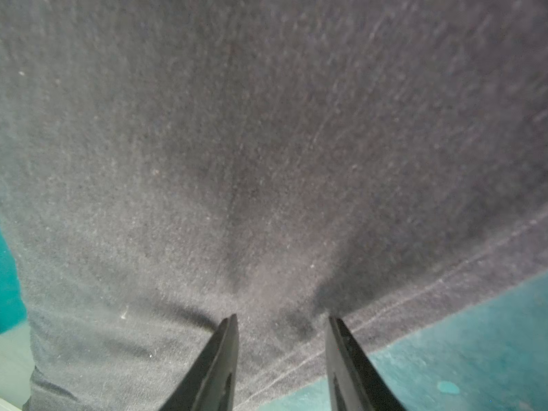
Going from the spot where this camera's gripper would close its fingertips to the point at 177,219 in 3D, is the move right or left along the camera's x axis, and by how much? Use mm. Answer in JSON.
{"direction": "left", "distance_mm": 40}

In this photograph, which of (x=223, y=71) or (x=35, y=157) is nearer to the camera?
(x=223, y=71)

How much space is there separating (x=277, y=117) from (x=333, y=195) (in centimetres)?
3.0

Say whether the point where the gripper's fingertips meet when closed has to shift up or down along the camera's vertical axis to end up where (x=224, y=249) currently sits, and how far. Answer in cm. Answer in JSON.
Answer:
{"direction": "up", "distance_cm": 3.2}

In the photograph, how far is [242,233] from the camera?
96 mm

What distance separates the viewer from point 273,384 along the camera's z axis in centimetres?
14.8

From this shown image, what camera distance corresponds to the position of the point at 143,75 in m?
0.067

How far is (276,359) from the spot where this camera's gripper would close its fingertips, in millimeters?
51

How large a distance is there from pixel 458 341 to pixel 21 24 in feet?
0.599

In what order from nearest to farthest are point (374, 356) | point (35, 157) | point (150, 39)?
point (150, 39)
point (35, 157)
point (374, 356)

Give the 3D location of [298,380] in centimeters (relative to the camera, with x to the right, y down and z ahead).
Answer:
(1.4, 9.8, 14.0)

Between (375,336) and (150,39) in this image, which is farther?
(375,336)

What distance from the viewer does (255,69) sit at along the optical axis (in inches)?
2.47

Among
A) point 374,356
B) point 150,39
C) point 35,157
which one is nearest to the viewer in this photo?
point 150,39

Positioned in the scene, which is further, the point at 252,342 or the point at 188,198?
the point at 252,342

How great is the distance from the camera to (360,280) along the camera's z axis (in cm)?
9.3

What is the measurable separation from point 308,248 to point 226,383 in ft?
0.169

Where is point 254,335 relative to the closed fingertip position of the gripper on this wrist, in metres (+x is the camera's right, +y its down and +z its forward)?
(-0.010, 0.017, 0.031)

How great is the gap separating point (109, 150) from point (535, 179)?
5.18 inches

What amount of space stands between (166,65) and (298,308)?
0.336ft

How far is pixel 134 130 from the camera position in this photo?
0.076 metres

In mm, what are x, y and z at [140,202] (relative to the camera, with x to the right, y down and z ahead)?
(-54, -1, 92)

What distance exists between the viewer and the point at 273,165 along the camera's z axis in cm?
7.8

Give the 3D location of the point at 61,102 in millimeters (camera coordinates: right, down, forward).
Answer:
(-72, -32, 76)

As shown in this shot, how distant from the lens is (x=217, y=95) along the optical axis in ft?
0.222

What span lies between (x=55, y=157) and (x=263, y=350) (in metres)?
0.131

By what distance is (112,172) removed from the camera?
0.282 ft
